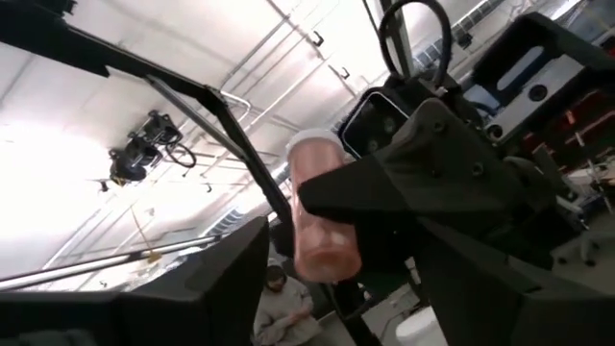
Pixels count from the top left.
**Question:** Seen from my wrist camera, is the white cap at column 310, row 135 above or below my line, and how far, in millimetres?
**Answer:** 24 mm up

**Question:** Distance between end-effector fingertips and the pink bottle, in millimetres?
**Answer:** ~11 mm

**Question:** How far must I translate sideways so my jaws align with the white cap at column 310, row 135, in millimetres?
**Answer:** 10 mm to the left

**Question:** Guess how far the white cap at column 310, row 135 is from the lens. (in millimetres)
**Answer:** ~135 mm

